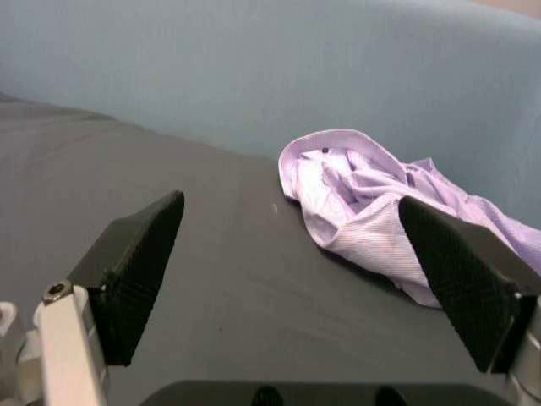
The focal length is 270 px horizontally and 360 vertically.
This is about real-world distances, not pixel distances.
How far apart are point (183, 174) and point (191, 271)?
0.230m

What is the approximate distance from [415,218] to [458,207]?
359 mm

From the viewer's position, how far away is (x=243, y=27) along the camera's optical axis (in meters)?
0.680

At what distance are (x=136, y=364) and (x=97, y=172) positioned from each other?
0.314 meters

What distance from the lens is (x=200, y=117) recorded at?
0.749 m

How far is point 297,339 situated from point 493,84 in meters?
0.715

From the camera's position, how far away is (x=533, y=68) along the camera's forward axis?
2.106ft

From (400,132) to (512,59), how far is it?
270 mm

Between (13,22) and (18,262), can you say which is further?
(13,22)

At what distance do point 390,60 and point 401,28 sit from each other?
5.6 centimetres

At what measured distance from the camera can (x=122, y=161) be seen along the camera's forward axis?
20.07 inches

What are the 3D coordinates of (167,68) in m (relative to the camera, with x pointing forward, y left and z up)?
(0.723, 0.265, 0.271)

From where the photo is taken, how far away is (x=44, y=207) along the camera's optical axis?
0.357m

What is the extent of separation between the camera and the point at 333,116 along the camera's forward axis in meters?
0.714

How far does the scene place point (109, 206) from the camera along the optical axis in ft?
1.267

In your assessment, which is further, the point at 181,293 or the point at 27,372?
the point at 181,293

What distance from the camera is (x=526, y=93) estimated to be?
0.657m

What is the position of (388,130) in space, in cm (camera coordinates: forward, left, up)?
(71.2, -31.5, 14.6)

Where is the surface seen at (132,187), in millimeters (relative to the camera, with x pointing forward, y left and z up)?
(442, 219, 22)

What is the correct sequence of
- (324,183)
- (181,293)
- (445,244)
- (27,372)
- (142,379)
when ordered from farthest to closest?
(324,183)
(181,293)
(142,379)
(445,244)
(27,372)

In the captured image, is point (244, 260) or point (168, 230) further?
point (244, 260)

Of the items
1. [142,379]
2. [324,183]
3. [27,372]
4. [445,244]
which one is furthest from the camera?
[324,183]

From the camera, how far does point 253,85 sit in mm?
714
